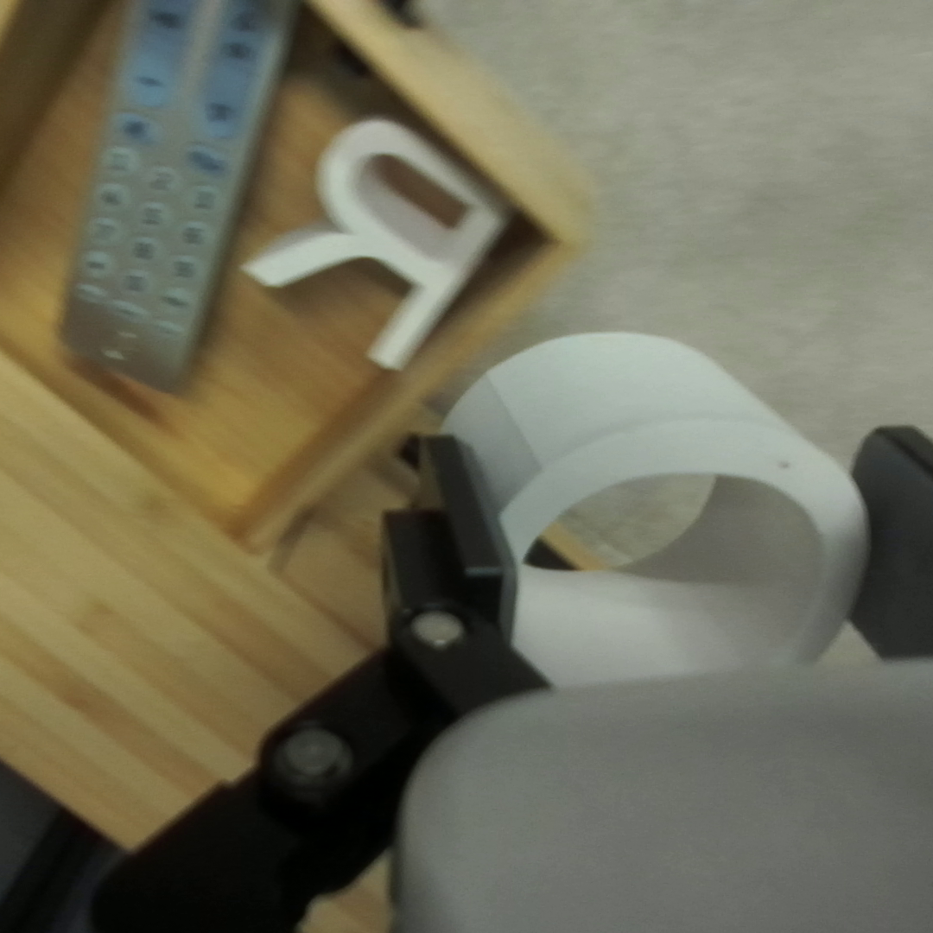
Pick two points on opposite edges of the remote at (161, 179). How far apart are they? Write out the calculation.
Actual span: about 5.0 cm
Opposite edges: (97, 165), (243, 198)
Apparent span = sqrt((243 - 97)^2 + (198 - 165)^2) = 150 px
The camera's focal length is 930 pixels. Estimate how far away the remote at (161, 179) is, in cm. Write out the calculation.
Distance = focal length * actual span / apparent span = 930 * 5.0 / 150 = 31.0 cm
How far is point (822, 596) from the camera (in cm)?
15.7
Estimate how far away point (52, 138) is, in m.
0.335
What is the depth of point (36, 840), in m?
0.616
